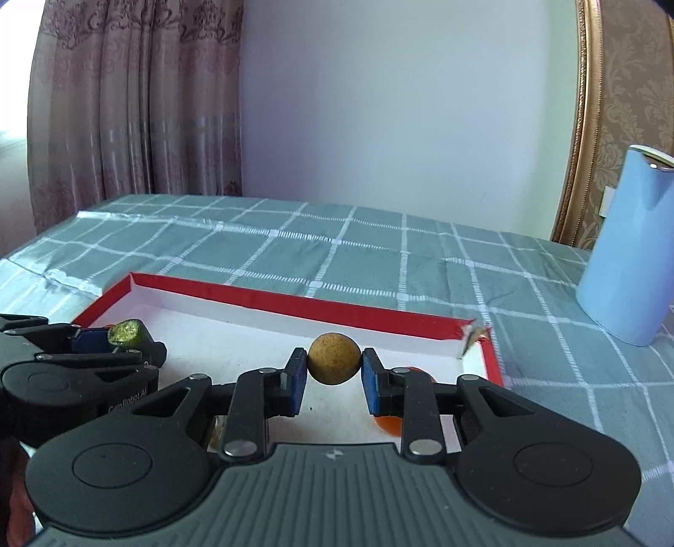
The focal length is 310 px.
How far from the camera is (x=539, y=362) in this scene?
9.28 inches

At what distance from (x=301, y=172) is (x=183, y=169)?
452 mm

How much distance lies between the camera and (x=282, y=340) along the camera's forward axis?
248 mm

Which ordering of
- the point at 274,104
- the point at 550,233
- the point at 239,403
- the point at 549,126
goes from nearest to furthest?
the point at 239,403 → the point at 549,126 → the point at 550,233 → the point at 274,104

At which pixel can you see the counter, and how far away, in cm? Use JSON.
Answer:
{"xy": [337, 248], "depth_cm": 41.0}

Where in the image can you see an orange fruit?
(389,423)

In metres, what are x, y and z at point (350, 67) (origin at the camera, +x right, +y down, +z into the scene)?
(0.058, -0.732, 0.895)

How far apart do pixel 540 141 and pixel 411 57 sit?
0.481 m

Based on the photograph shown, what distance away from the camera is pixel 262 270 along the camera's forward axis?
35.4 cm

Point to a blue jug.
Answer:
(631,248)

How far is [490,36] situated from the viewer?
2.138 feet

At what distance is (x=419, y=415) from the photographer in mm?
70

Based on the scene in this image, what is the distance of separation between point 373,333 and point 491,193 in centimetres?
85.8

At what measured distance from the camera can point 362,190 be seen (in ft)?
3.564

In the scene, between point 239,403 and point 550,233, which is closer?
point 239,403

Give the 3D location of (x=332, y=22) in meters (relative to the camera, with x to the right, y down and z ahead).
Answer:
(-0.006, -0.916, 0.832)

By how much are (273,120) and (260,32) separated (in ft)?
1.325

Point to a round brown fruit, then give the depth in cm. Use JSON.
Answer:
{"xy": [334, 357], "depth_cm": 12.7}

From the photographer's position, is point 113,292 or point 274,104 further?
point 274,104

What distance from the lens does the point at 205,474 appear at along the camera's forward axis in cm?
4.6

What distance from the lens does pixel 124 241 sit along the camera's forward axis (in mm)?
402
